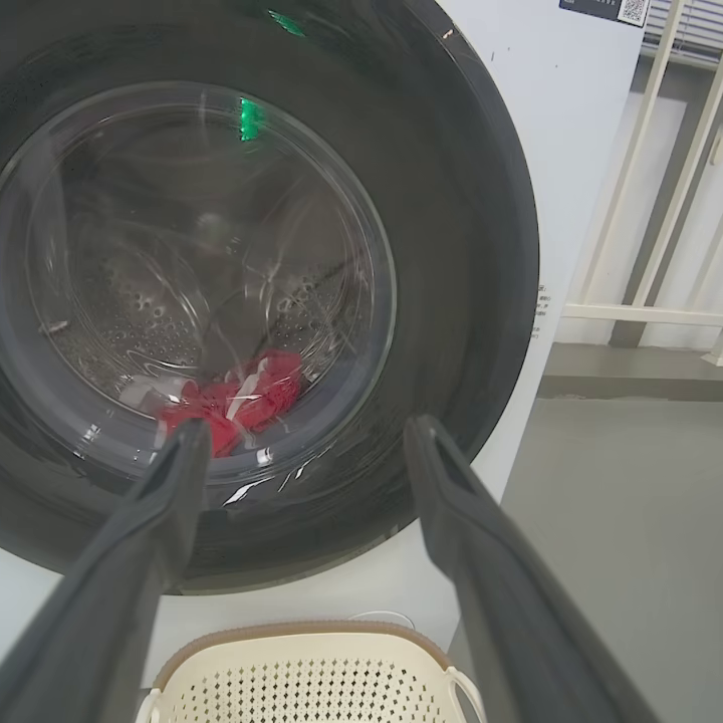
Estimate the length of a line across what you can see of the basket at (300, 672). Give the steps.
Actual size ≈ 27.1 cm
Edge pixels: (161, 672), (460, 672)
Apparent size = 460 - 161 = 299 px
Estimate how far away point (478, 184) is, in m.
0.31
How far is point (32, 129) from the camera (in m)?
0.29
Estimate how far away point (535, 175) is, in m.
0.35
